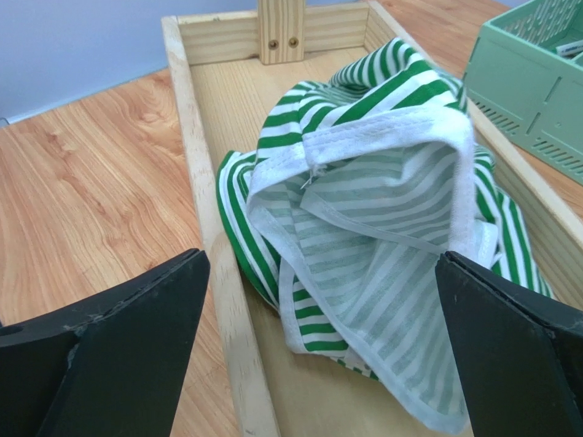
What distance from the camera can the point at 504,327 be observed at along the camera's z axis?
0.090 m

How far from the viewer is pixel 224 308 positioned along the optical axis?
20.6 cm

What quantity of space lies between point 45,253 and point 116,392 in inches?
9.49

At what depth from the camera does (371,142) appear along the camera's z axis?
0.454ft

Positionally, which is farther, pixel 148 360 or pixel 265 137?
pixel 265 137

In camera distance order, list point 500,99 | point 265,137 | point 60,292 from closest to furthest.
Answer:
point 265,137 < point 60,292 < point 500,99

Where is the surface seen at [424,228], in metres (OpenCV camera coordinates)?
(0.055, 0.004, 0.161)

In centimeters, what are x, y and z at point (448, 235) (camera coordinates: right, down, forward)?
(6.1, 0.7, 14.9)

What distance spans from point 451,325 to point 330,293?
0.240ft

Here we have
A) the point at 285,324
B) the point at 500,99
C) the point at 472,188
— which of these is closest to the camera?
the point at 472,188

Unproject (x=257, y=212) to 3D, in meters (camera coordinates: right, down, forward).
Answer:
(-0.015, -0.003, 0.180)

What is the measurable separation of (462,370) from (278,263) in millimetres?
126

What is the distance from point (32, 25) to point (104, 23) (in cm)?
6.8

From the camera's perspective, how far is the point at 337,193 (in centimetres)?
16.5

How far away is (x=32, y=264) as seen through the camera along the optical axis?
28.5 centimetres

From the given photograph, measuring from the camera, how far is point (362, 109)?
0.139 metres

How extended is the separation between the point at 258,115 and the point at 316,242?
228 mm

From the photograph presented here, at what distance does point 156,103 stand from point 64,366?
36.9 cm

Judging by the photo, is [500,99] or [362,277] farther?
[500,99]

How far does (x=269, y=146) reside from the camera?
174 millimetres

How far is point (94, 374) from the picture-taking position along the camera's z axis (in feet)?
0.268

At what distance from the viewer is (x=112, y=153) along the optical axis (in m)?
0.355

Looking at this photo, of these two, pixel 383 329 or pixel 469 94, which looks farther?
pixel 469 94
